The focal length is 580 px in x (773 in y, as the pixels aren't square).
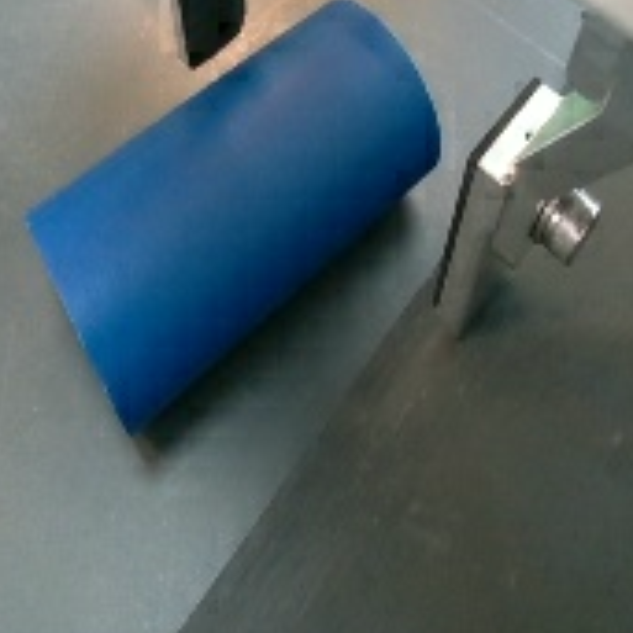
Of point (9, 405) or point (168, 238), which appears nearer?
point (168, 238)

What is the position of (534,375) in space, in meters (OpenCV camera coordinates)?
(0.057, 0.011, 0.154)

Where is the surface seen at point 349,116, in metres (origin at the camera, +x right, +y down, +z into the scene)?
(0.008, -0.038, 0.145)

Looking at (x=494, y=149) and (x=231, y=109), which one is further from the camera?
(x=231, y=109)

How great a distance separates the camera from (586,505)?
14.2 centimetres

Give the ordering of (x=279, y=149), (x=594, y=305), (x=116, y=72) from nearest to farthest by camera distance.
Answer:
(x=279, y=149) → (x=594, y=305) → (x=116, y=72)

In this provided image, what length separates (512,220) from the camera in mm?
119

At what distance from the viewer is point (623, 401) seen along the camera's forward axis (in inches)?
5.95

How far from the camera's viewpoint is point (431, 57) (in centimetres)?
20.2

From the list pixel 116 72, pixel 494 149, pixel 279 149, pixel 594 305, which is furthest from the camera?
pixel 116 72

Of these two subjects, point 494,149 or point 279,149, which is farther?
point 279,149

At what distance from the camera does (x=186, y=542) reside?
0.139m

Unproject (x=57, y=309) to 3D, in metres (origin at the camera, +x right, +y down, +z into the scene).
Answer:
(-0.073, -0.002, 0.161)

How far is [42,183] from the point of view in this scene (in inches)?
6.94

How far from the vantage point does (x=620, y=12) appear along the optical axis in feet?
0.204

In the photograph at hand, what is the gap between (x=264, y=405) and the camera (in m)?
0.152

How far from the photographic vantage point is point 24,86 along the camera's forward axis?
0.191 metres

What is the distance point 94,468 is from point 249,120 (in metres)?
0.076

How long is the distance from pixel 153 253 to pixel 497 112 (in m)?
0.124

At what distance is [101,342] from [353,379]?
66mm

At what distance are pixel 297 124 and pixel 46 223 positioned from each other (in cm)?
6.2

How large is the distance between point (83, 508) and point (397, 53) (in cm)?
11.9

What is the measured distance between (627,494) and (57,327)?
0.493 feet
